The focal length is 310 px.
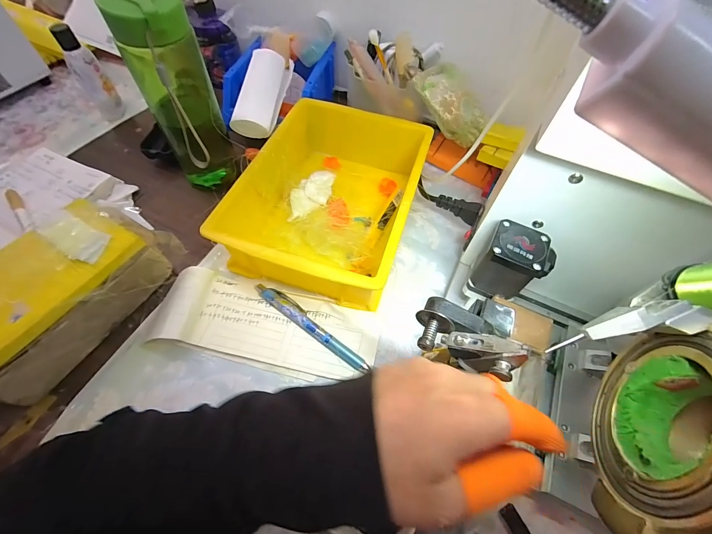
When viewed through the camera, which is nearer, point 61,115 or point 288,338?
point 288,338

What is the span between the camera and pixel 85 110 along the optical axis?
0.493 meters

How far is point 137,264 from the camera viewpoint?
0.959 ft

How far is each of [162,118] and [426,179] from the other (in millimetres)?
328

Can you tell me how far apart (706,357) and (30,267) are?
1.377 ft

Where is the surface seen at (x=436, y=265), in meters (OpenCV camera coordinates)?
(0.094, -0.002, 0.366)

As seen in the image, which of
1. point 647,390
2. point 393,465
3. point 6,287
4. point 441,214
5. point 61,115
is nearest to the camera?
point 393,465

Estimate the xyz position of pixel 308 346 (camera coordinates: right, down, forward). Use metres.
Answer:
(-0.046, 0.077, 0.303)

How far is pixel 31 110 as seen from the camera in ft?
1.626

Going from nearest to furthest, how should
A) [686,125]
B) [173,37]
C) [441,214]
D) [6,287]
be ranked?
1. [686,125]
2. [6,287]
3. [173,37]
4. [441,214]

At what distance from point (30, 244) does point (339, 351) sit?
0.265m

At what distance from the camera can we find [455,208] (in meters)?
0.345

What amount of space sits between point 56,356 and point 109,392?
0.051 meters

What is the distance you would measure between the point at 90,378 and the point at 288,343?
17.8 cm

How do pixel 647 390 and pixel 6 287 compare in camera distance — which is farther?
pixel 6 287

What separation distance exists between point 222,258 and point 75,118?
1.253 ft

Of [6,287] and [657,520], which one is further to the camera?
[6,287]

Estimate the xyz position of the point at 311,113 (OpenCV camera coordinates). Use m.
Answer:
(-0.059, -0.201, 0.410)

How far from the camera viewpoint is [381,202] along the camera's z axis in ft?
1.309

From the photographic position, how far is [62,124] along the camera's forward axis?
0.481 meters

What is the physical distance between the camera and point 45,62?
1.682 ft

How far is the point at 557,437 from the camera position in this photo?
0.147 m

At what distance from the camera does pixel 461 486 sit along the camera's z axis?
0.430 ft
